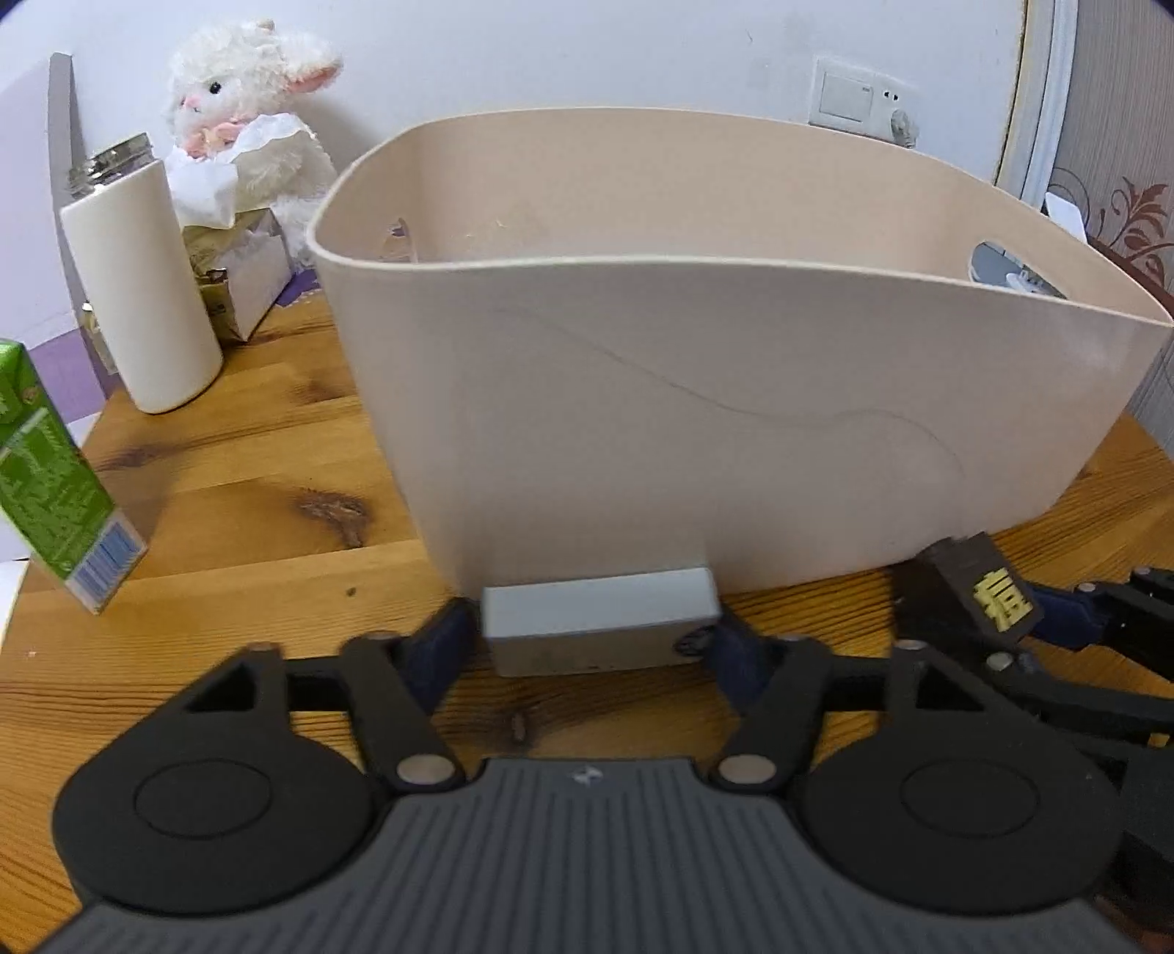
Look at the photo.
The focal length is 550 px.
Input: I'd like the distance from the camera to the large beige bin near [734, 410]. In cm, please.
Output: 10.1
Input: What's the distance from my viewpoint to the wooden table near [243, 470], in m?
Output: 0.215
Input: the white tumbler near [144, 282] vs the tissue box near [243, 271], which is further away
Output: tissue box
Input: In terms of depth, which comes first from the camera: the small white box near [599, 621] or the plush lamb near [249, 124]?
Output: small white box
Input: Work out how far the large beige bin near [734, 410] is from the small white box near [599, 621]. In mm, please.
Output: 62
